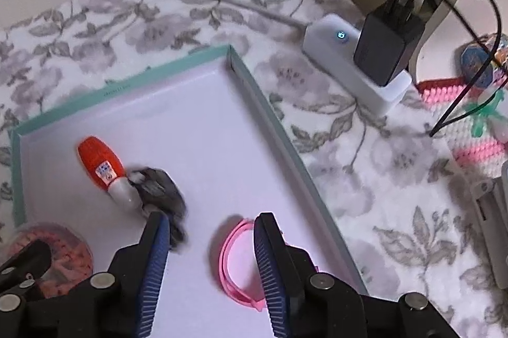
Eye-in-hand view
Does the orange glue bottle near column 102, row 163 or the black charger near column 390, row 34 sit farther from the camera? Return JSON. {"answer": "orange glue bottle"}
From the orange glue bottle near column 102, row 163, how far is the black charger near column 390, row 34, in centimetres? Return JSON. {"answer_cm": 25.4}
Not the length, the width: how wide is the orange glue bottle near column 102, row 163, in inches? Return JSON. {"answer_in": 1.1}
